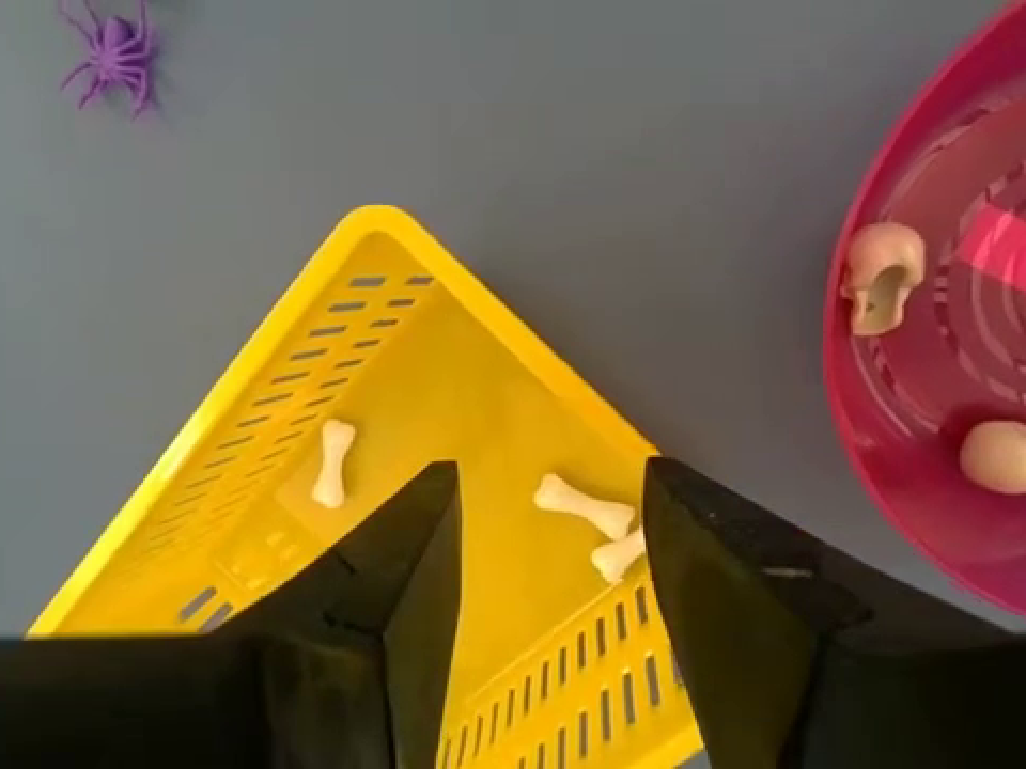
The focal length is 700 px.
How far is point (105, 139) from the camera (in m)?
0.19
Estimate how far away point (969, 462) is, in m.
0.15
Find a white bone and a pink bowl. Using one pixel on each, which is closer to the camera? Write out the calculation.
White bone: at (558, 498), depth: about 17.8 cm
Pink bowl: at (1020, 169), depth: about 14.1 cm
Comparison: 14.1 < 17.8
Answer: pink bowl
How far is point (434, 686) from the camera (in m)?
0.08
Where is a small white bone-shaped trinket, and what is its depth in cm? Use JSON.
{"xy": [616, 556], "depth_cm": 17.7}
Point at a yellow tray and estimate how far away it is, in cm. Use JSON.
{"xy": [387, 349], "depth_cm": 18.2}
